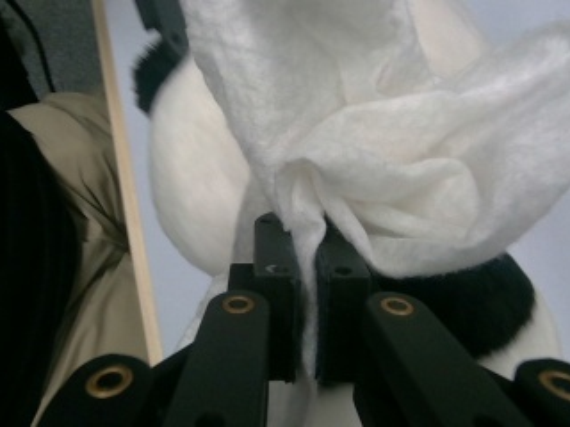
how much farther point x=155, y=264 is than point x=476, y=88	6.1 inches
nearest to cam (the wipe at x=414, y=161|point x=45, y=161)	the wipe at x=414, y=161
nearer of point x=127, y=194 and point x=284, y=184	point x=284, y=184
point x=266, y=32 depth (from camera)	3.6 inches
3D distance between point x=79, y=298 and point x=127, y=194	6.1 inches
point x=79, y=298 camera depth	13.9 inches
